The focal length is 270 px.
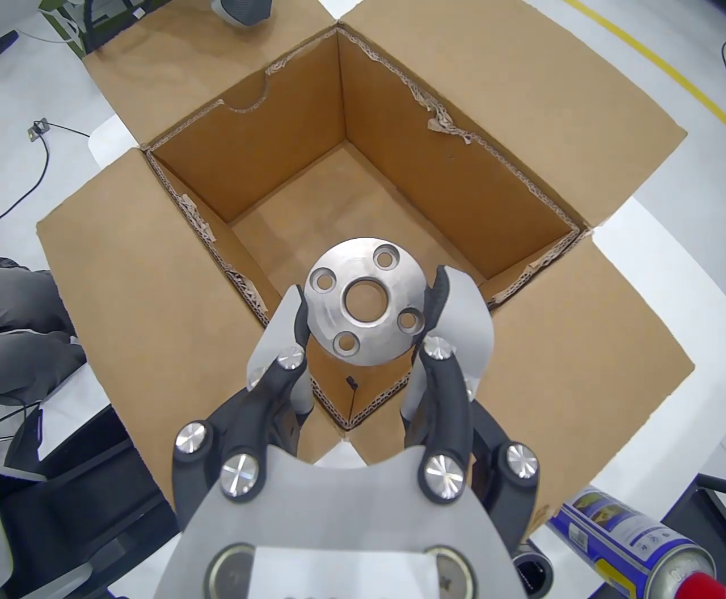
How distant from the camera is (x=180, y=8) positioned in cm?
24.1

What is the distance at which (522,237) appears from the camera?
24.5 cm

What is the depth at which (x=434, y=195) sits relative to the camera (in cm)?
31.8

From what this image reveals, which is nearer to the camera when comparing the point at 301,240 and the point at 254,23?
the point at 254,23

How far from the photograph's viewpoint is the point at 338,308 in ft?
0.374

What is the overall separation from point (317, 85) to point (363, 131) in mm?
80

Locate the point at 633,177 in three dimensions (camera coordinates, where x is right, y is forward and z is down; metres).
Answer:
(0.214, 0.187, -0.086)

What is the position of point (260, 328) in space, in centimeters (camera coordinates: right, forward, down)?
(-6.7, 19.4, 2.7)

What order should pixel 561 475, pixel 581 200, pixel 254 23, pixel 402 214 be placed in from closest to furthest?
1. pixel 561 475
2. pixel 581 200
3. pixel 254 23
4. pixel 402 214

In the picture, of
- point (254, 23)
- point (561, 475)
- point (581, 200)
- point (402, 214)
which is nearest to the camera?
point (561, 475)

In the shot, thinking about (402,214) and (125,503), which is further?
(125,503)

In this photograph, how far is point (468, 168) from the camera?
0.806ft

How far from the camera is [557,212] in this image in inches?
7.94

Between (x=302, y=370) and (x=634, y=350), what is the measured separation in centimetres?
23.1

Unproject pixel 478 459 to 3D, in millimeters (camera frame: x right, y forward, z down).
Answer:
(35, 74, 47)

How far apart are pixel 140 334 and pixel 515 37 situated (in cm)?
39.2

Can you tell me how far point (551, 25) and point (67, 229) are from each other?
1.491 ft

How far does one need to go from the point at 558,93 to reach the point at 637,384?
0.229m

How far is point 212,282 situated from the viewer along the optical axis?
0.662 ft

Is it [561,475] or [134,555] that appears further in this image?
[134,555]

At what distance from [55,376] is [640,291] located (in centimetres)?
112.4

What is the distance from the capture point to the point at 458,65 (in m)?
0.222

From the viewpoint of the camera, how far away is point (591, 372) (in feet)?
0.570
